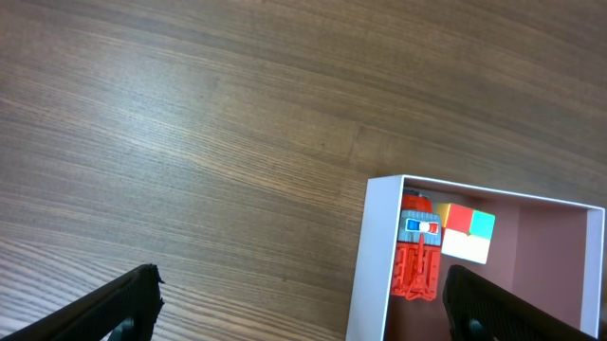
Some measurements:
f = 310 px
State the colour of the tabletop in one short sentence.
The tabletop is brown.

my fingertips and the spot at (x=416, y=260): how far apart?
20.6 cm

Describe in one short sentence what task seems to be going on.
The gripper seems to be putting toys into a box or taking them out.

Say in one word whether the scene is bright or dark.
Bright

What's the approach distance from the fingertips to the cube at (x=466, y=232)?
17.2 cm

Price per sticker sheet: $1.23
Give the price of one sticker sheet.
$1.23 per sheet

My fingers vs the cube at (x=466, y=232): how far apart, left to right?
15.8 cm to the right

